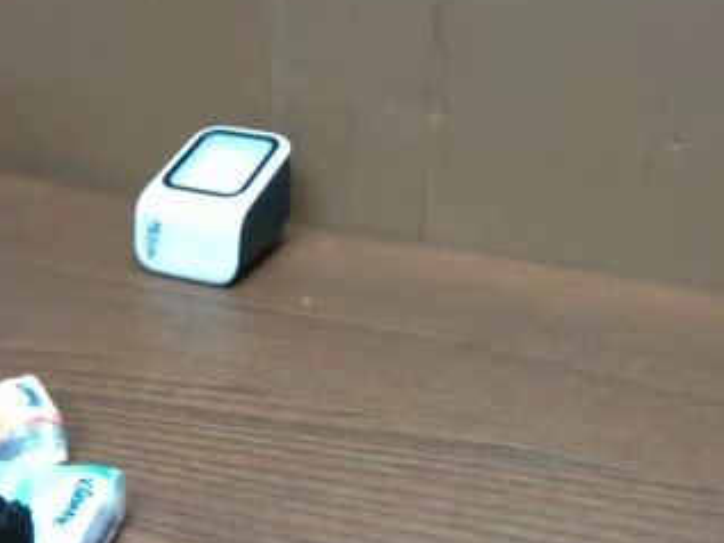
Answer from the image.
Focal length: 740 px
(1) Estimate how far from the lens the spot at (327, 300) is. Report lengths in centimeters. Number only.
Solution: 55.2
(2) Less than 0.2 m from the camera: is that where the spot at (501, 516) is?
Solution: Nope.
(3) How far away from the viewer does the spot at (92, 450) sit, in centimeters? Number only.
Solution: 39.2
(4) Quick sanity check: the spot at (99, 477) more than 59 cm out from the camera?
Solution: Nope.
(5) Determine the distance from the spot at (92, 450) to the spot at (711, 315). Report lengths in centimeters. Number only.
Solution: 43.4
